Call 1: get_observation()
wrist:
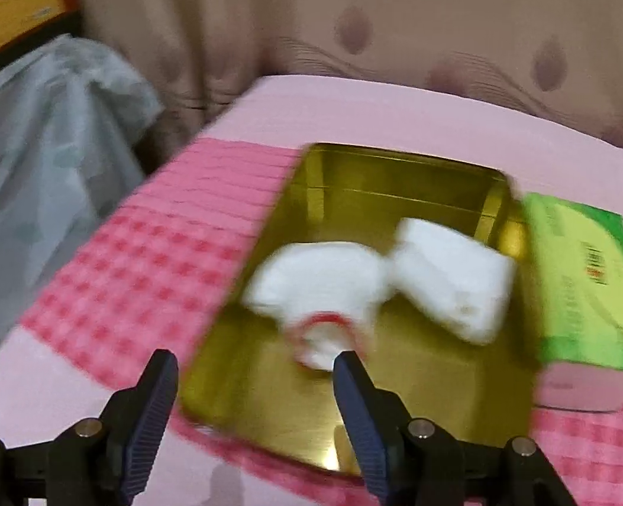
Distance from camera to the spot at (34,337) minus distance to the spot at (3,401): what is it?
40 millimeters
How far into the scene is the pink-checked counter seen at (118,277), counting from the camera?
268 millimeters
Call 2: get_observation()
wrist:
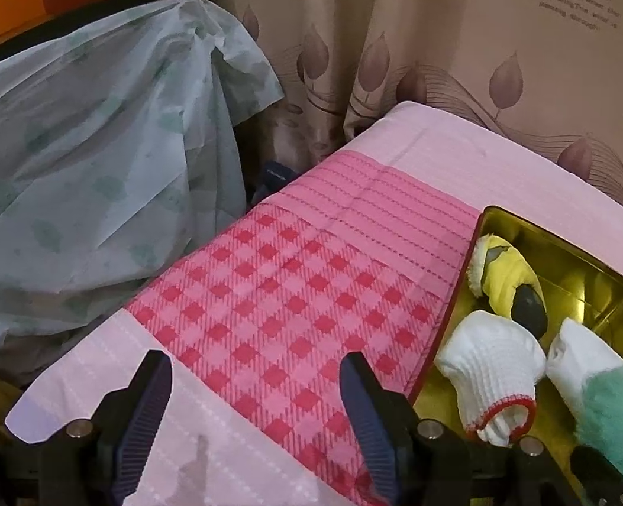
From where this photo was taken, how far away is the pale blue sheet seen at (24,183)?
457 millimeters
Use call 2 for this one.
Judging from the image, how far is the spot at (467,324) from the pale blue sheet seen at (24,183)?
642 millimeters
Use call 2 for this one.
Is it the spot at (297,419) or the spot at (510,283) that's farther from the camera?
The spot at (510,283)
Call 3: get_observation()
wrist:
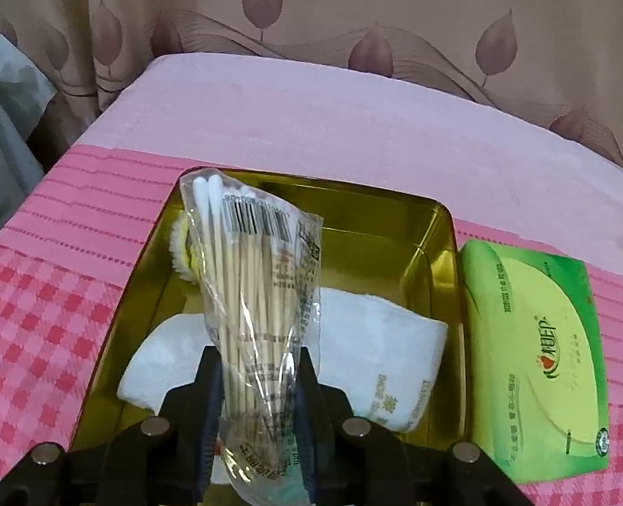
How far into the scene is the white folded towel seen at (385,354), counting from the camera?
180 millimeters
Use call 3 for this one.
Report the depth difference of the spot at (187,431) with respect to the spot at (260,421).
-34 millimeters
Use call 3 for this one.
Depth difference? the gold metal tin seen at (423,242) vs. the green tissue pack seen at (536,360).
98 millimeters
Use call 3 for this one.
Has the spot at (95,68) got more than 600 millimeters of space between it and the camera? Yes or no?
No
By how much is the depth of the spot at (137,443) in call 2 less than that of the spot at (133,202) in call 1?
260 millimeters
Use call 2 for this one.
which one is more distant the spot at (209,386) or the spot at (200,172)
The spot at (200,172)
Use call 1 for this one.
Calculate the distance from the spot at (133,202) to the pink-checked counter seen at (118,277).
100 millimeters
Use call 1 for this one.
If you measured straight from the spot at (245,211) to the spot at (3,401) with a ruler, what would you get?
268 millimeters
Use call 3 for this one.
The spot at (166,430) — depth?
70 millimeters
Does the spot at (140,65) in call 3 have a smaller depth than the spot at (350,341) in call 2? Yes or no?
No
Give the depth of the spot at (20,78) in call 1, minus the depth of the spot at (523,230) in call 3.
172 millimeters
